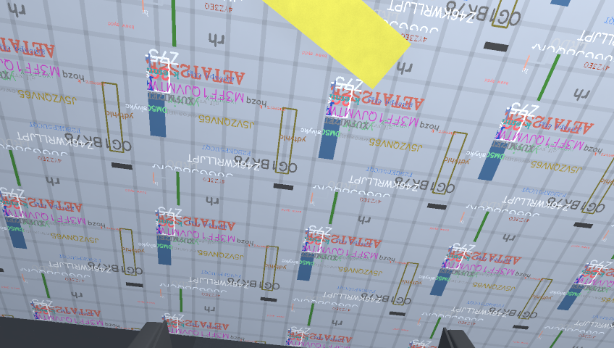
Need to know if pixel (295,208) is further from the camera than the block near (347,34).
yes
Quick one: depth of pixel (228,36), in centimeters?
39.8 centimeters
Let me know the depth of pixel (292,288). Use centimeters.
57.3 centimeters
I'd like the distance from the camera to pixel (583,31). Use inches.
15.4 inches
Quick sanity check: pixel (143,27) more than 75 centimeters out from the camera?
no
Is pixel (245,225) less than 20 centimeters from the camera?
no
